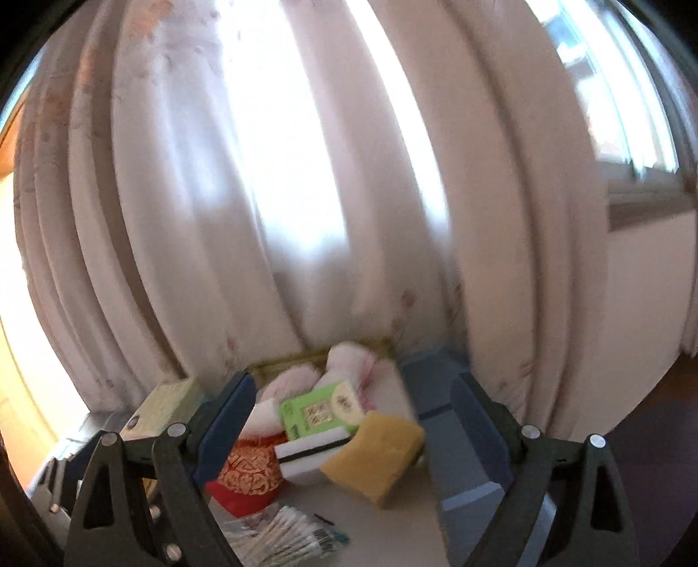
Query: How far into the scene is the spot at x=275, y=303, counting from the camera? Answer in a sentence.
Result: It's 31.6 cm away.
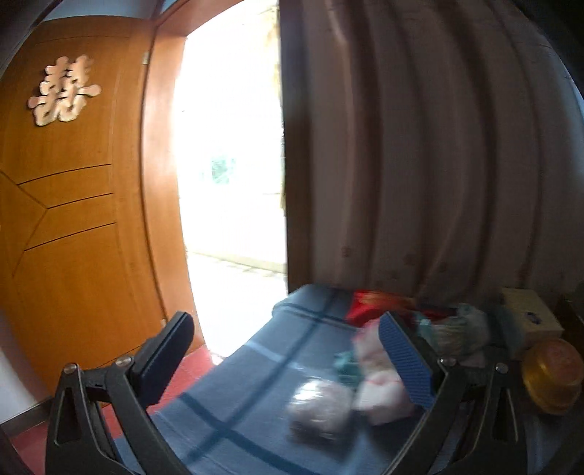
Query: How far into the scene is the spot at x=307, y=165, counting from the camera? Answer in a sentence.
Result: It's 39.0 cm away.
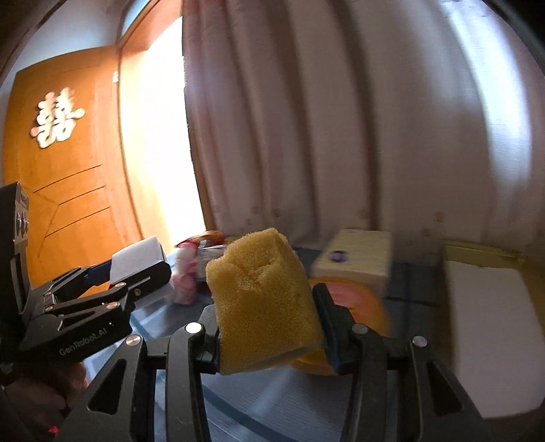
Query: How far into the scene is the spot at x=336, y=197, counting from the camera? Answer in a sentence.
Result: It's 34.5 cm away.
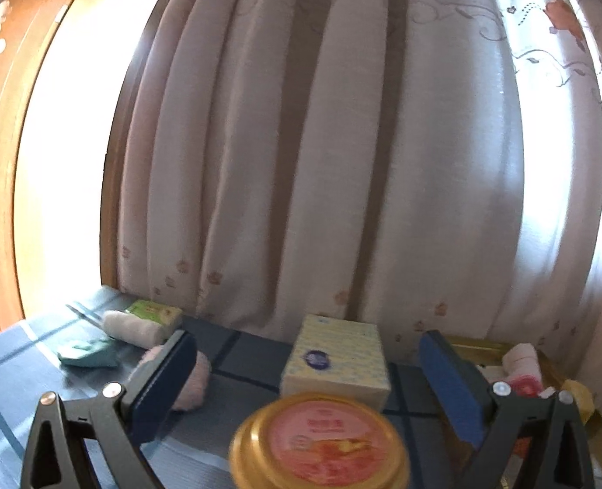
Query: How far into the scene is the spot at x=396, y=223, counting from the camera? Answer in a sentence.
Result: It's 29.4 cm away.
